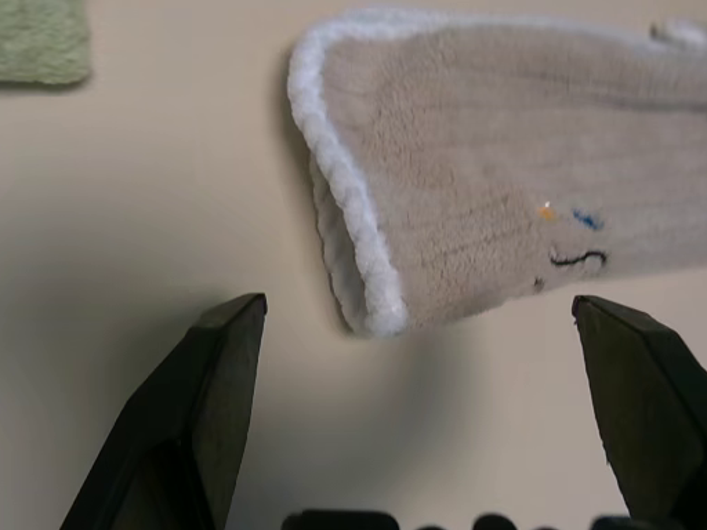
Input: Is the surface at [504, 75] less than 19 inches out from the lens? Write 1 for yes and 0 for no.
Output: 1
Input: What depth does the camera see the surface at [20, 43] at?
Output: The camera is 139 millimetres from the surface at [20, 43].
